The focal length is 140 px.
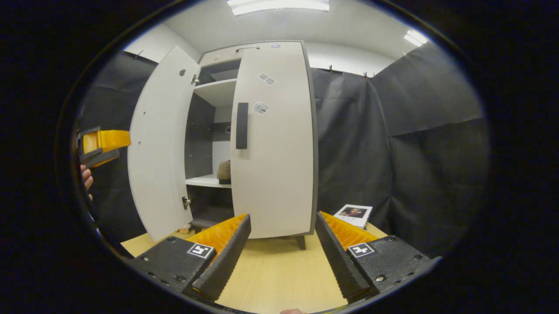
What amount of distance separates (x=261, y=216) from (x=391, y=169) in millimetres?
1051

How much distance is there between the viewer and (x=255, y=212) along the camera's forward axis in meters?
0.392

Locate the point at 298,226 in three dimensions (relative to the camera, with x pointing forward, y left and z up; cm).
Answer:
(41.5, -6.3, -25.3)

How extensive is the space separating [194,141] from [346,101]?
3.544ft

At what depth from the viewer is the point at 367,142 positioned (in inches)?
36.41

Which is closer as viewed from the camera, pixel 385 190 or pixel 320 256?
pixel 320 256

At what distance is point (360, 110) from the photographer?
926mm

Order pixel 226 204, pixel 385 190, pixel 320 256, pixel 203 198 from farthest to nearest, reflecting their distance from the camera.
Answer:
pixel 385 190, pixel 226 204, pixel 203 198, pixel 320 256

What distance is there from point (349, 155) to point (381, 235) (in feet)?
2.276

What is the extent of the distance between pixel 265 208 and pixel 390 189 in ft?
3.450

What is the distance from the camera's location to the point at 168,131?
1.162 feet

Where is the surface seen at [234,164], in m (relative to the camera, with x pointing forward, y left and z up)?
(0.388, 0.130, -0.012)

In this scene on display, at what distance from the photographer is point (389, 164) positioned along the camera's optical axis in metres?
0.854

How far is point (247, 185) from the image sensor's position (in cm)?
39.3

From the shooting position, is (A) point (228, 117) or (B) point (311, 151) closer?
(B) point (311, 151)

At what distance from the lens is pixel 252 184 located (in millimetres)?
396

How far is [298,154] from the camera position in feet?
1.397

